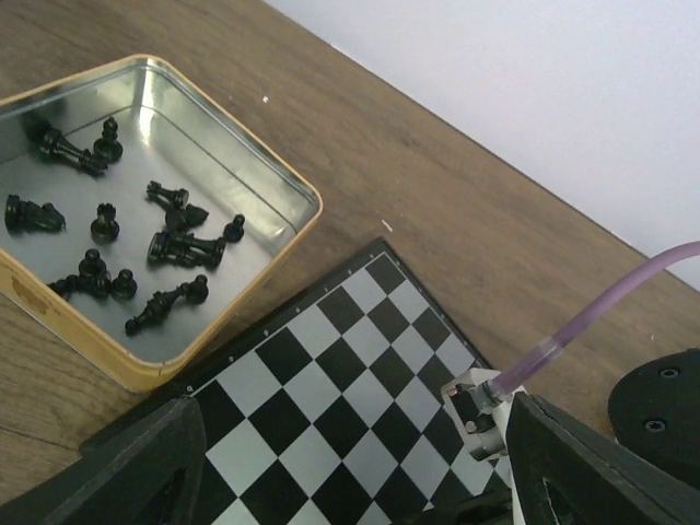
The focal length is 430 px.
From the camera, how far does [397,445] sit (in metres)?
0.308

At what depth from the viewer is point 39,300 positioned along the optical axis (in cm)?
23.2

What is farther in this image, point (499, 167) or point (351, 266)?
point (499, 167)

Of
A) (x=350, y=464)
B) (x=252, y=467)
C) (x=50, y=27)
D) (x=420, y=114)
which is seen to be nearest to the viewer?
(x=252, y=467)

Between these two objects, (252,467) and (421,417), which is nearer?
(252,467)

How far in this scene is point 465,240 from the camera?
48.9 cm

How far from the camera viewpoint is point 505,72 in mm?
558

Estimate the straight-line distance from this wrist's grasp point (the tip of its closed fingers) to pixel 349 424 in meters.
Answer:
0.218

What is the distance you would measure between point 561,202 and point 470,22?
293 mm

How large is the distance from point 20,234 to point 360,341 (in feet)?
0.788

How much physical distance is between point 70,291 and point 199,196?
121mm

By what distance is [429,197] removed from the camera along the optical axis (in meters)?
0.496

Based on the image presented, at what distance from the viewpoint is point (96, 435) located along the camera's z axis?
0.755 ft

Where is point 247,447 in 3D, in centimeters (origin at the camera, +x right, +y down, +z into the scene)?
(-6.5, 11.1, 26.1)

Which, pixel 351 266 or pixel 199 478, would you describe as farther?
pixel 351 266

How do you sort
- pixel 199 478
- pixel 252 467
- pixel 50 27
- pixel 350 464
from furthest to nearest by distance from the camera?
pixel 50 27 → pixel 350 464 → pixel 252 467 → pixel 199 478

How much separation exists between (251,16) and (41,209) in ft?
1.164

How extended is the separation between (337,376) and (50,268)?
0.201 metres

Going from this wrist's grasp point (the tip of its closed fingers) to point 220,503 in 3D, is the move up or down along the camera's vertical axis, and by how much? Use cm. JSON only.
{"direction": "down", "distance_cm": 10.0}

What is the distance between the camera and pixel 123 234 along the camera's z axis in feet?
0.986

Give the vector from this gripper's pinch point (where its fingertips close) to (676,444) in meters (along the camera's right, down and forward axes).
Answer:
(0.085, 0.013, 0.017)

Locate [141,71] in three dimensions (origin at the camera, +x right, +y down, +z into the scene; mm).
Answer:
(-161, -147, 321)

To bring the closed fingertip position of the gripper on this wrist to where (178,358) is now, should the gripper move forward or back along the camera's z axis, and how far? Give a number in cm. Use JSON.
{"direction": "forward", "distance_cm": 13.5}

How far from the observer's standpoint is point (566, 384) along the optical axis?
1.483ft

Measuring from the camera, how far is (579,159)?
2.066 feet

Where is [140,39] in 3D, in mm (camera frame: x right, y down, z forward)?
(-203, -214, 401)

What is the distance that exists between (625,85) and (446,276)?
1.170 ft
